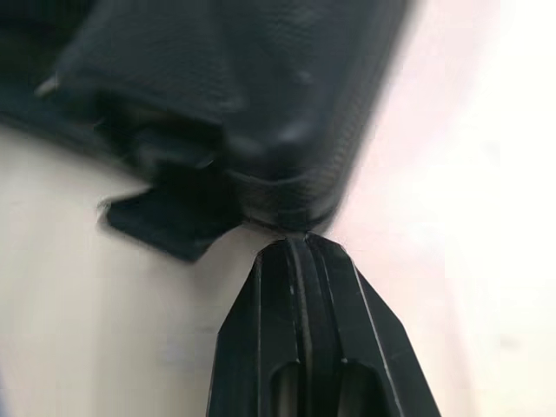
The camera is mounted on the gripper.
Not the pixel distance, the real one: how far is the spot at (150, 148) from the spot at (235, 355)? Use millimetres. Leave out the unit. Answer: 46
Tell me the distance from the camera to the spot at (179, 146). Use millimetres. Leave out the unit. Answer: 70
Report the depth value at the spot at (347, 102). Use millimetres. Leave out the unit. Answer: 66
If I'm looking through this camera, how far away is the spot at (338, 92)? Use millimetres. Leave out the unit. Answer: 64
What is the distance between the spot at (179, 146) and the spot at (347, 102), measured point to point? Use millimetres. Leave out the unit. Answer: 35
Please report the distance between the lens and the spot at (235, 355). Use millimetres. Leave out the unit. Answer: 58
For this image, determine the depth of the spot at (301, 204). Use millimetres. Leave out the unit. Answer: 75
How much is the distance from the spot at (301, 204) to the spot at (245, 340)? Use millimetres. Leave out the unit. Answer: 30
